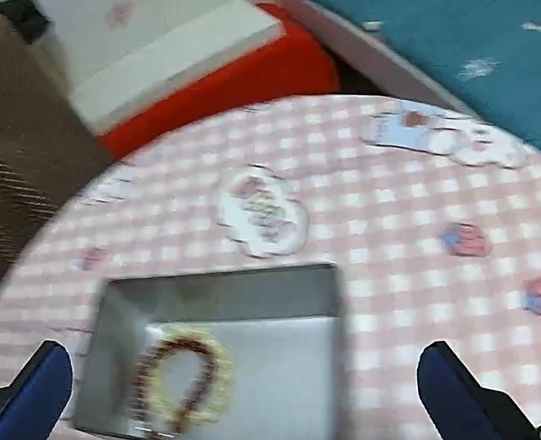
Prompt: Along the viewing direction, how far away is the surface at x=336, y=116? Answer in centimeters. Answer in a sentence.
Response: Its depth is about 37.6 cm.

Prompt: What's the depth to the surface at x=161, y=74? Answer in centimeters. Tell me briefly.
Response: 113.8 cm, roughly.

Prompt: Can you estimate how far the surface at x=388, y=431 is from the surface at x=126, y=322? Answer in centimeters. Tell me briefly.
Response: Estimated: 17.5 cm.

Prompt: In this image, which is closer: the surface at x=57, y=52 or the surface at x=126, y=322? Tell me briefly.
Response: Going with the surface at x=126, y=322.

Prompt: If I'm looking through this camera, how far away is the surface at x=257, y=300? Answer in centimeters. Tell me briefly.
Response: Looks like 25.5 cm.

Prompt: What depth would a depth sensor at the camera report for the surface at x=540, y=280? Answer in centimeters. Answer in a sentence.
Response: The surface at x=540, y=280 sits about 24.0 cm away.

